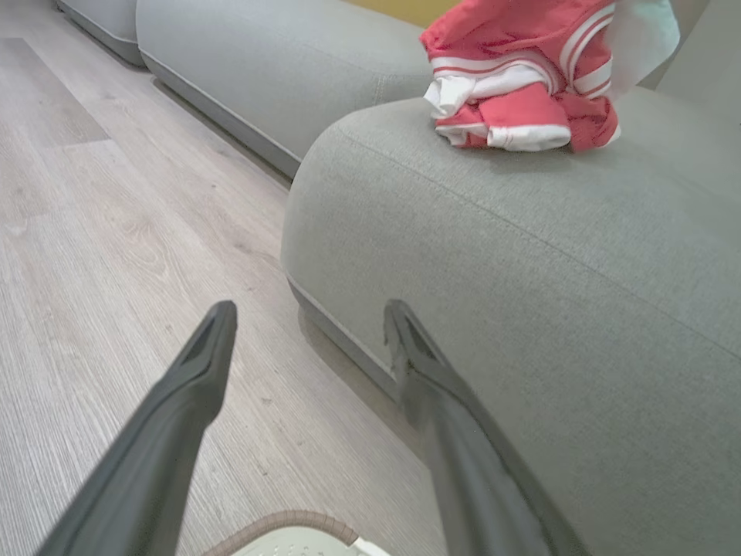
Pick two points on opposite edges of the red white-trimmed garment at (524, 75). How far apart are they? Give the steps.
Actual span ≈ 16.5 cm
Opposite edges: (434, 75), (611, 75)
Span in the image = 611 − 434 = 177 px
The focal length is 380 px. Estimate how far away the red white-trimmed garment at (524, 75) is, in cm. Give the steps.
Depth = focal length × actual span ÷ span in the image = 380 × 16.5 ÷ 177 = 35.4 cm
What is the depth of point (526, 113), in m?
0.352
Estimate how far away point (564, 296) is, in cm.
30.4
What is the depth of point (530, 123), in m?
0.350
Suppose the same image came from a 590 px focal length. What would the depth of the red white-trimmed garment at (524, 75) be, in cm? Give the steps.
Depth = focal length × actual span ÷ span in the image = 590 × 16.5 ÷ 177 = 55.0 cm
